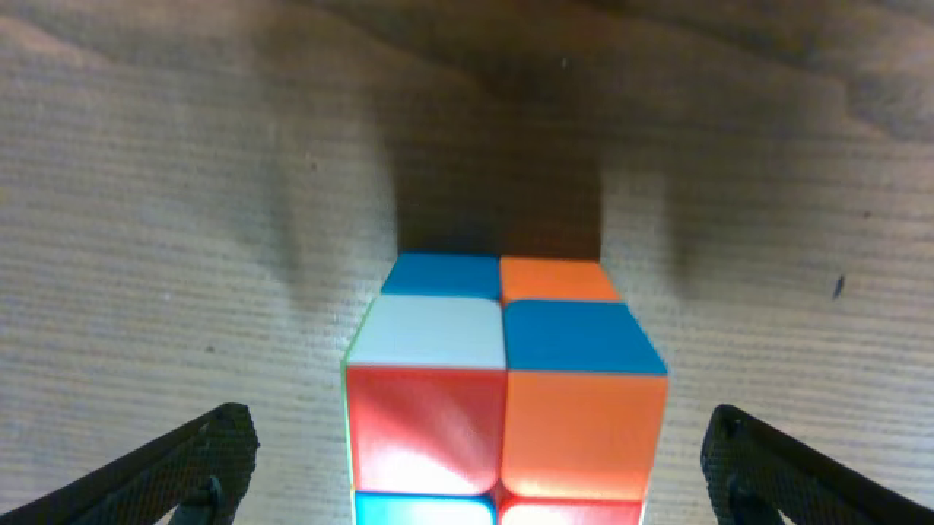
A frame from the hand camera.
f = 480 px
Compute the displacement from the fingertips to the colour cube at (507, 372) in the end-effector frame. No need to be exact. Don't use digits.
Right by one centimetre, then up by three centimetres, then back by one centimetre.
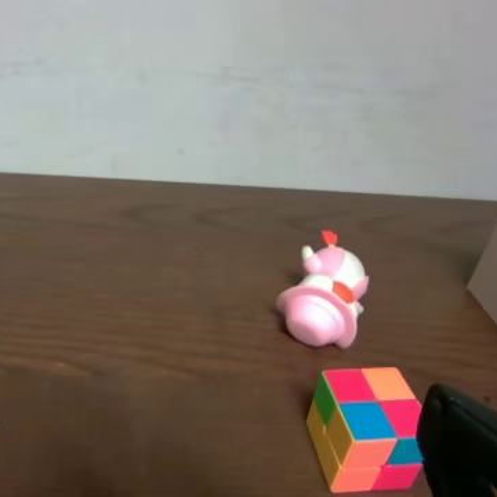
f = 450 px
Compute the displacement from the fingertips to the colour cube at (363, 416) in the end-effector frame. No need to be exact. Don't use digits.
Right by nine centimetres, then down by twelve centimetres, then forward by eleven centimetres.
